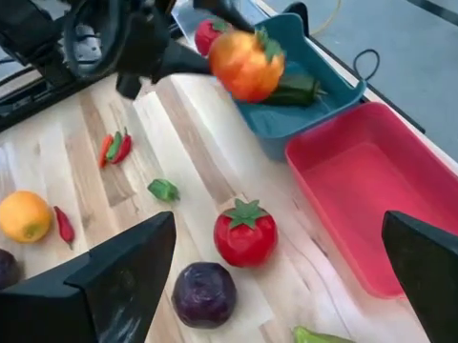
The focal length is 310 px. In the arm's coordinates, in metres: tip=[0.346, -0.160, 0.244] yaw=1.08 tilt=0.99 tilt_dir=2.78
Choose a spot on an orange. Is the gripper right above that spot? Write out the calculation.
Orange: pixel (23, 214)
Where the gripper would land: (311, 331)
Offset right in the image ≈ -0.350 m
Offset up in the image ≈ 0.138 m
Image right, in the arm's axes = (cos(yaw), sin(yaw)) = (cos(1.08), sin(1.08)) = (0.471, 0.882)
Image up, in the arm's axes = (-sin(yaw), cos(yaw)) = (-0.882, 0.471)
Move = offset right × image right + offset up × image up = -0.350 × (0.471, 0.882) + 0.138 × (-0.882, 0.471) = (-0.287, -0.244) m
Goal = tip + move = (0.346, -0.160) + (-0.287, -0.244) = (0.059, -0.404) m
Distance to move = √((-0.287)² + (-0.244)²) = 0.377 m
Lined up (within 0.02 m)? 0.377 ≥ 0.02, so no
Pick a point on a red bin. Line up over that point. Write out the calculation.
Red bin: pixel (390, 194)
Where the gripper would land: (311, 331)
Offset right in the image ≈ 0.108 m
Offset up in the image ≈ 0.140 m
Image right, in the arm's axes = (cos(yaw), sin(yaw)) = (cos(1.08), sin(1.08)) = (0.471, 0.882)
Image up, in the arm's axes = (-sin(yaw), cos(yaw)) = (-0.882, 0.471)
Move = offset right × image right + offset up × image up = 0.108 × (0.471, 0.882) + 0.140 × (-0.882, 0.471) = (-0.073, 0.161) m
Goal = tip + move = (0.346, -0.160) + (-0.073, 0.161) = (0.273, 0.001) m
Distance to move = √((-0.073)² + 0.161²) = 0.177 m
Already lined up (within 0.02 m)? 0.177 ≥ 0.02, so no
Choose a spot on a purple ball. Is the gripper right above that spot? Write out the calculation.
Purple ball: pixel (204, 292)
Where the gripper would land: (311, 331)
Offset right in the image ≈ -0.094 m
Offset up in the image ≈ 0.029 m
Image right, in the arm's axes = (cos(yaw), sin(yaw)) = (cos(1.08), sin(1.08)) = (0.471, 0.882)
Image up, in the arm's axes = (-sin(yaw), cos(yaw)) = (-0.882, 0.471)
Move = offset right × image right + offset up × image up = -0.094 × (0.471, 0.882) + 0.029 × (-0.882, 0.471) = (-0.070, -0.069) m
Goal = tip + move = (0.346, -0.160) + (-0.070, -0.069) = (0.276, -0.229) m
Distance to move = √((-0.070)² + (-0.069)²) = 0.098 m
Lined up (within 0.02 m)? 0.098 ≥ 0.02, so no
